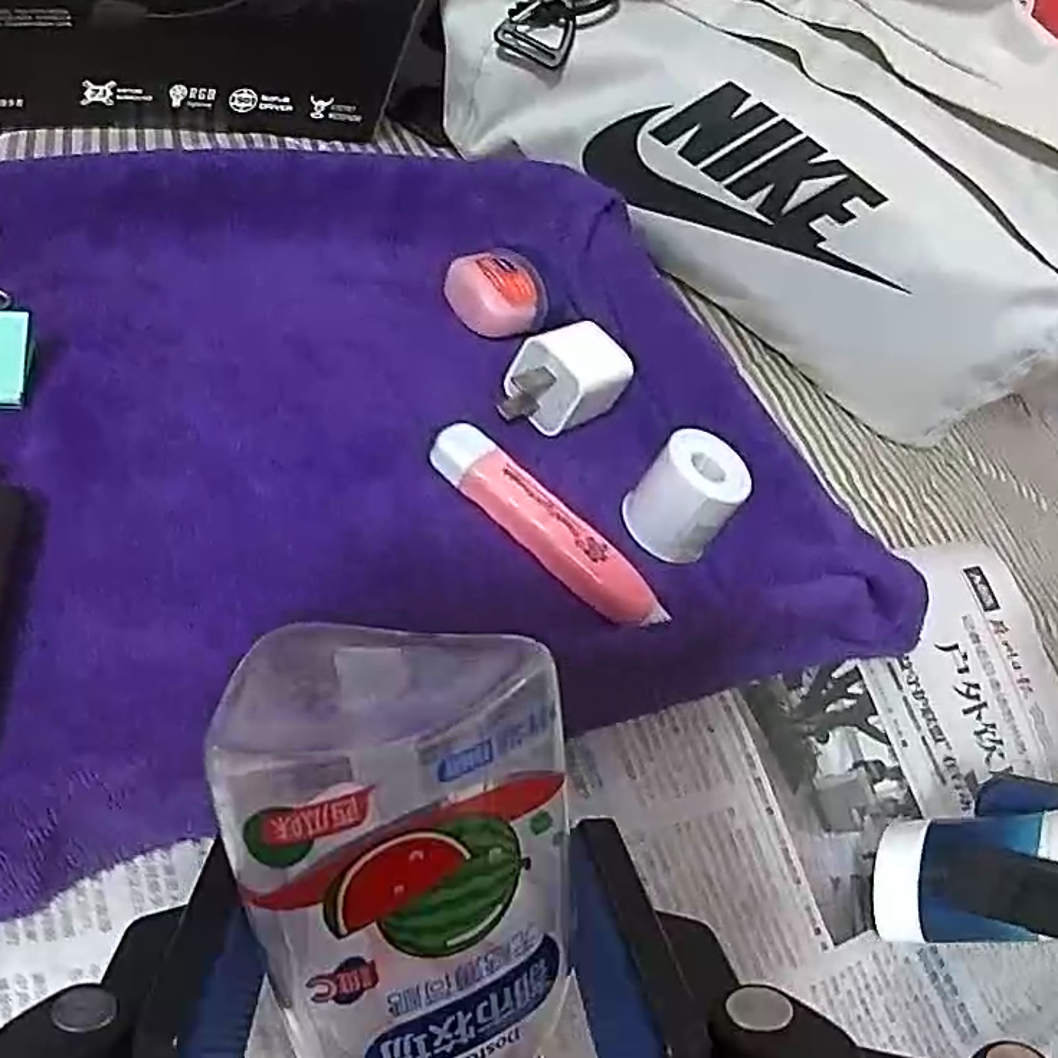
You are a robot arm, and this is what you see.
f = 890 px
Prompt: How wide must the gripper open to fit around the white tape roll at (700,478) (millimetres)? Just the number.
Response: 28

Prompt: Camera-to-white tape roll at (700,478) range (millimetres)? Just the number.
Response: 245

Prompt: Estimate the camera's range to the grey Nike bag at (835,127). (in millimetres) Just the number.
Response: 288

